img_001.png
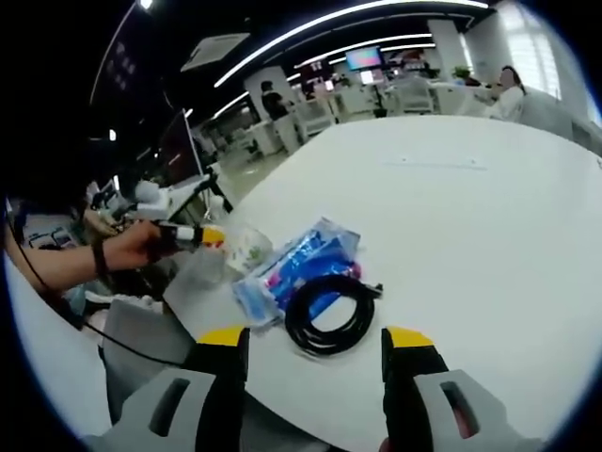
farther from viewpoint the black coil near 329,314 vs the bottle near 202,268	the bottle
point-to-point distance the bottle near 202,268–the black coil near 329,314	0.366 metres
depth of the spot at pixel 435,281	0.223 metres
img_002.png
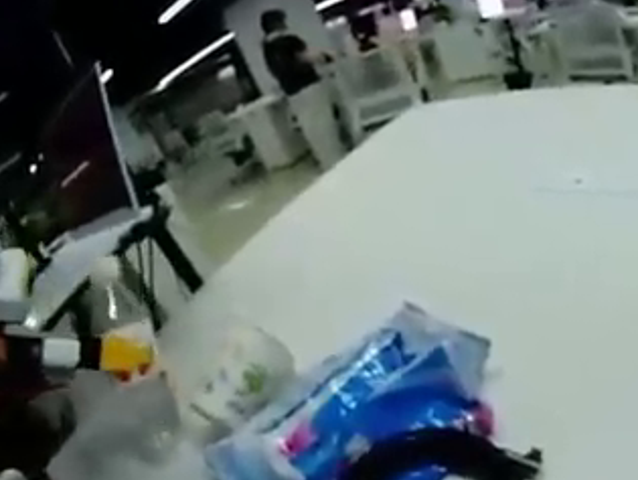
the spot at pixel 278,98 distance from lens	3.971 metres
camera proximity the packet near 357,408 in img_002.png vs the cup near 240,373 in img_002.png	the packet
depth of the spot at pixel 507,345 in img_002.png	0.299 metres
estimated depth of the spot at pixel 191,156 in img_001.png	0.512 metres
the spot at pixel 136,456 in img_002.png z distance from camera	0.370 metres
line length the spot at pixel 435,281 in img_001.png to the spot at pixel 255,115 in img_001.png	5.426 metres
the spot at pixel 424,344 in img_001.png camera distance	0.076 metres
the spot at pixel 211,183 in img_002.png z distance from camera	4.951 metres
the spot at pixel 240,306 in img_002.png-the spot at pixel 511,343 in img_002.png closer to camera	the spot at pixel 511,343 in img_002.png
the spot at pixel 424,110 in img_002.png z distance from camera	1.097 metres
